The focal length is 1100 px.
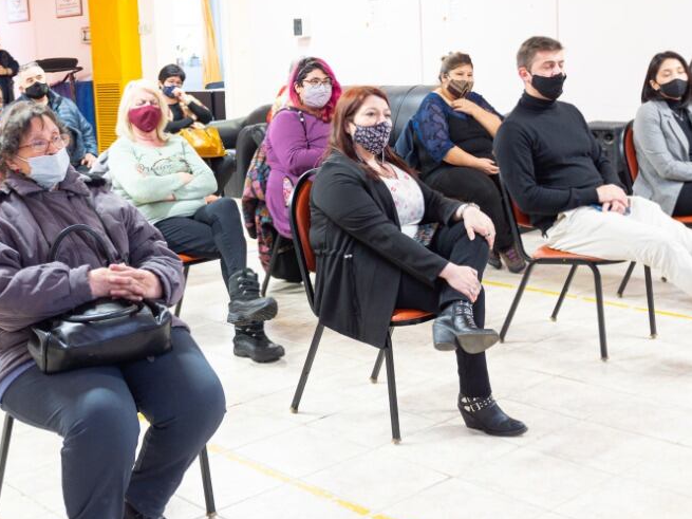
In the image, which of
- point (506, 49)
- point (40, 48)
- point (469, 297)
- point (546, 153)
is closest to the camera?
point (469, 297)

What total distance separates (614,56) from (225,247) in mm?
3697

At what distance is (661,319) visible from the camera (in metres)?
4.98

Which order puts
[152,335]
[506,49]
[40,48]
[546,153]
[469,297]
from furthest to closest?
[40,48]
[506,49]
[546,153]
[469,297]
[152,335]

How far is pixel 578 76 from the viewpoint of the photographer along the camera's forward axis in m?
7.57

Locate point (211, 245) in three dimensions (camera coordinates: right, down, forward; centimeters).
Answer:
(-58, -6, 475)

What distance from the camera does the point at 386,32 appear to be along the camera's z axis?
8.66m

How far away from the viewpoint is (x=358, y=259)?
3.60 metres

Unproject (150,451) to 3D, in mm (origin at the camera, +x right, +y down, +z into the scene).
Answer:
(-497, 489, 2778)

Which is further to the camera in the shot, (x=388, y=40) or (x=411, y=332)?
(x=388, y=40)

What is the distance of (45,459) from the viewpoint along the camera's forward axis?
354 centimetres

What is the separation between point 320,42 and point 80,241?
667cm

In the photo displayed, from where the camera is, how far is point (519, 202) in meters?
4.45

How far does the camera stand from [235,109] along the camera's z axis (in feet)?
34.1

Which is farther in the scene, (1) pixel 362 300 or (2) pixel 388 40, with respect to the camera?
(2) pixel 388 40

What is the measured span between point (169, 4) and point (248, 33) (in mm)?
1697

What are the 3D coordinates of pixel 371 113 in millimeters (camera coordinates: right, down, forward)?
(84, -491, 3700)

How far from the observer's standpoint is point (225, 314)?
17.5 ft

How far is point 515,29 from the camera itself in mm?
7840

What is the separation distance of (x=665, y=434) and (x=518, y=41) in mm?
4696

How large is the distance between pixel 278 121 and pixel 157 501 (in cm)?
230

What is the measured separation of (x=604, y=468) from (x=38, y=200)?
6.02 ft

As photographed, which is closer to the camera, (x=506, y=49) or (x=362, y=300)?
(x=362, y=300)
